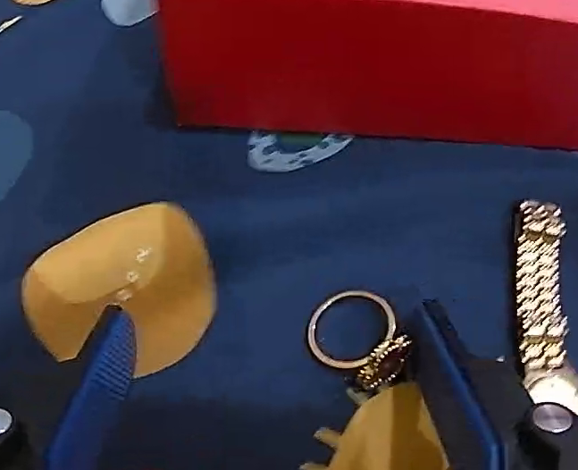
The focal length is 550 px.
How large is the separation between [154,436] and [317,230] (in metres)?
0.064

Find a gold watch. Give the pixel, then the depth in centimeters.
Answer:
(542, 303), 13.1 centimeters

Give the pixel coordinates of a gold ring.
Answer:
(357, 343)

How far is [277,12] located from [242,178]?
0.047 m

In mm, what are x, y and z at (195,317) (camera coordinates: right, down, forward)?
(-22, 20, 127)

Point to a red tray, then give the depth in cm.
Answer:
(491, 102), 13.7 cm

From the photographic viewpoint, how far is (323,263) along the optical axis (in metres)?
0.136

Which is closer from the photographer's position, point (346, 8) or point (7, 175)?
point (346, 8)

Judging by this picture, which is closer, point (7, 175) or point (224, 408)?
point (224, 408)

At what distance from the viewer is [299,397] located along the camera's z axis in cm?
12.1

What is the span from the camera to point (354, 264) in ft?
0.447

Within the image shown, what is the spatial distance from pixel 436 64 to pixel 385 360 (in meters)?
0.072

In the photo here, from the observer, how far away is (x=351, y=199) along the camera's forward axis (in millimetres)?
145

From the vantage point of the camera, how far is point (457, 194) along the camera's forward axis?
0.146m

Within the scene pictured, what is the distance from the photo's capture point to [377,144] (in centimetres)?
15.3

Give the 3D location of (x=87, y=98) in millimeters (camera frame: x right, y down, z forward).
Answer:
(-64, -42, 162)

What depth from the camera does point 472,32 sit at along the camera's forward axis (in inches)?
4.61

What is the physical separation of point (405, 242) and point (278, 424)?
5.6 cm

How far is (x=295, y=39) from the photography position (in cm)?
12.3

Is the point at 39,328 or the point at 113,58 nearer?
the point at 39,328
